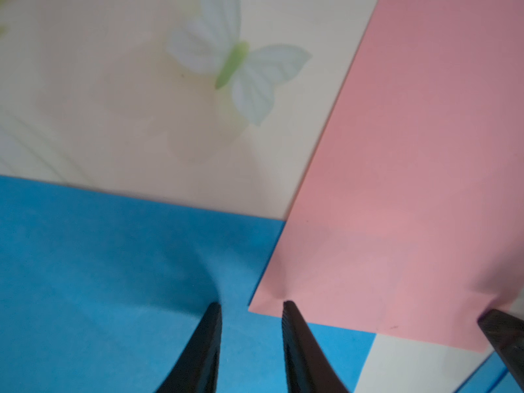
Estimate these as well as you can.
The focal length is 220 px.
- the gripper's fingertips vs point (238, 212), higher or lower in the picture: Lower.
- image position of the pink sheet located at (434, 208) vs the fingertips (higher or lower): Higher.
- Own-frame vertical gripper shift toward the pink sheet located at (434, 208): Up.
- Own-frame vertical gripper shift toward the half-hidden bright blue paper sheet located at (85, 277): Up.
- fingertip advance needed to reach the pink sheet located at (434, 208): 3.3 cm.
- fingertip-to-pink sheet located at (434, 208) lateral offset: Right by 9.1 cm.
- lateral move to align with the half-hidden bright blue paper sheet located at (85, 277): Left by 6.3 cm.
